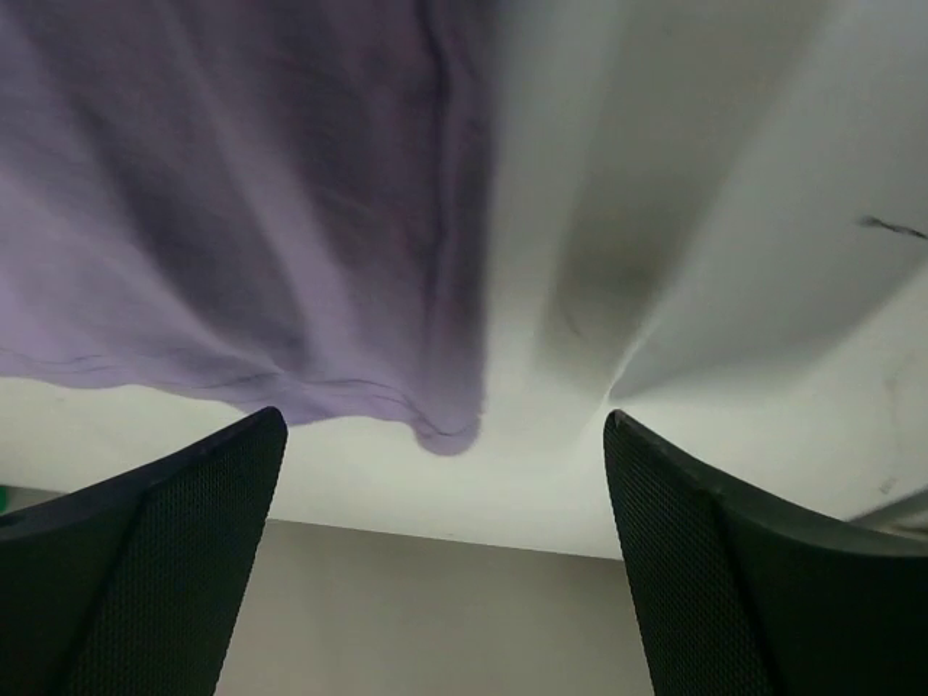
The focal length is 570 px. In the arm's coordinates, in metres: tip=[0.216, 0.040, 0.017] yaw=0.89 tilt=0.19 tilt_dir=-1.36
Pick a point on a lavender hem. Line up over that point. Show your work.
Lavender hem: at (441, 427)
Spot straight below the gripper: (446, 379)
Gap right in the picture ≈ -0.004 m
Gap up in the picture ≈ -0.034 m
Picture right, in the arm's axes = (cos(yaw), sin(yaw)) = (cos(0.89), sin(0.89)) = (0.629, 0.777)
Picture up, in the arm's axes = (-sin(yaw), cos(yaw)) = (-0.777, 0.629)
Move = gap right × picture right + gap up × picture up = -0.004 × (0.629, 0.777) + (-0.034) × (-0.777, 0.629) = (0.024, -0.024) m
Goal = tip + move = (0.216, 0.040) + (0.024, -0.024) = (0.240, 0.016) m
Length of the move = √(0.024² + (-0.024)²) = 0.034 m
Lined up to begin with (within 0.02 m)? 0.034 ≥ 0.02, so no
